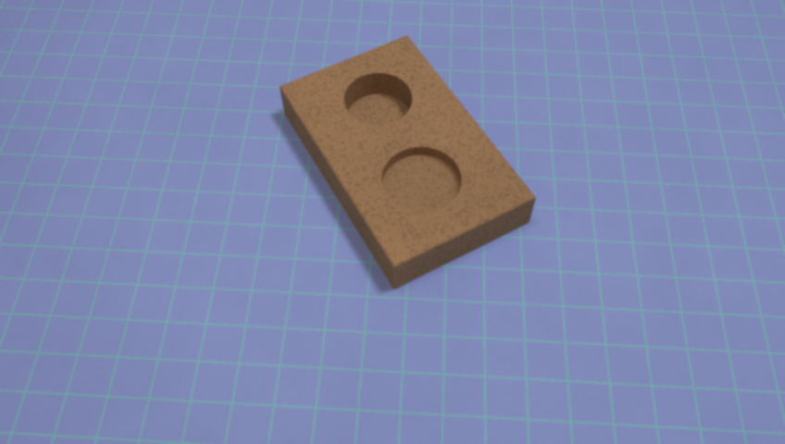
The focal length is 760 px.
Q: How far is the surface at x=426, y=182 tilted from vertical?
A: 90 degrees.
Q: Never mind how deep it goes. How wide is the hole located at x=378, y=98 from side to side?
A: 1 inch.
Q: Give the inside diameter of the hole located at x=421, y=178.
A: 1 inch.
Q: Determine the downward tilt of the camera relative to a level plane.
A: 58 degrees.
